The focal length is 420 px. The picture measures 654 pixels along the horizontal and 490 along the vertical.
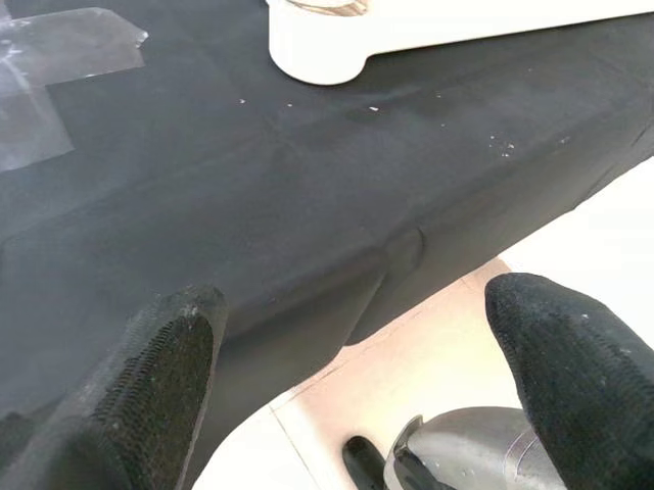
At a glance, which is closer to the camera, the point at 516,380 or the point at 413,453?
the point at 516,380

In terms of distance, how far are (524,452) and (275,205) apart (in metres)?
0.272

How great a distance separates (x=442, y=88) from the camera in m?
0.261

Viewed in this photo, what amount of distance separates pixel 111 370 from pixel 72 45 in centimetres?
22.6

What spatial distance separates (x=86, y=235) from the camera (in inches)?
6.66

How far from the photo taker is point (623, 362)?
0.208ft

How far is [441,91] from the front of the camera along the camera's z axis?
0.851 ft

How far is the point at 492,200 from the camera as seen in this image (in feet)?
0.804

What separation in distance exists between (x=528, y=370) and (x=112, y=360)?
0.076 metres

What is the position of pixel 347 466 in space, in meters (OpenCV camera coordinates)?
(0.040, 0.392, 0.759)

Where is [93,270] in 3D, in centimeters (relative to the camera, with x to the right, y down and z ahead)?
(-8.9, 0.8, 16.2)

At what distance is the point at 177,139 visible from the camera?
20.1 cm

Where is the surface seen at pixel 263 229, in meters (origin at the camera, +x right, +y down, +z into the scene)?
(-0.027, -0.009, 0.184)

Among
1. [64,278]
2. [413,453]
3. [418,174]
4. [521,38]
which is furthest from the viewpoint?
[413,453]

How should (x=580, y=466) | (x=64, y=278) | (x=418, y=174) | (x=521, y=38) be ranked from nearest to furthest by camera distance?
(x=580, y=466), (x=64, y=278), (x=418, y=174), (x=521, y=38)

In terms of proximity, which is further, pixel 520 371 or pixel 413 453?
pixel 413 453

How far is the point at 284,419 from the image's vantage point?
806mm

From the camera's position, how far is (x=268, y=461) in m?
0.759

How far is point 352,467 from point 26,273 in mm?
712

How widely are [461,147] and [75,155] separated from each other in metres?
0.197

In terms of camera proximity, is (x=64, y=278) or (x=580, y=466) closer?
(x=580, y=466)

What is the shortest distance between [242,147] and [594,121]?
238mm

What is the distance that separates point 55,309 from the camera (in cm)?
15.1
